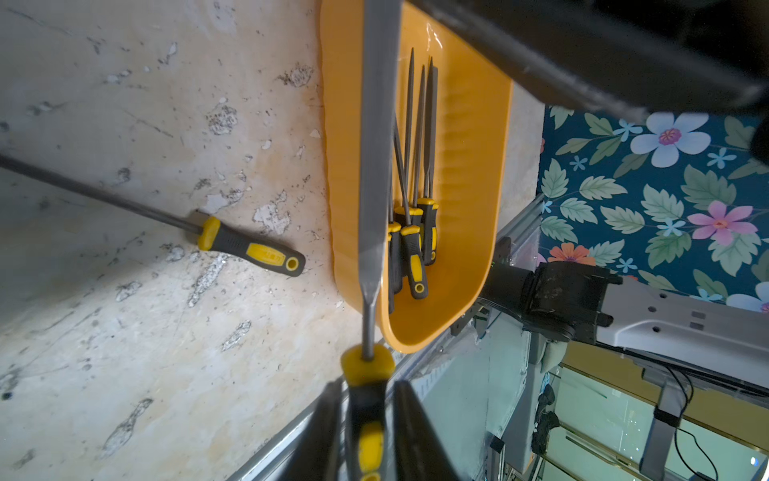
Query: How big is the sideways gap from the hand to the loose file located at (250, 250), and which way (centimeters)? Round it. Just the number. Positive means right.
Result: -7
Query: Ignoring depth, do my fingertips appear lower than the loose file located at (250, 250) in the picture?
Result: yes
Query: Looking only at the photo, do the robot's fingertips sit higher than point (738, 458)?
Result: yes
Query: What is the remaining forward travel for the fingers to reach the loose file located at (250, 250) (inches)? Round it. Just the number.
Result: 3
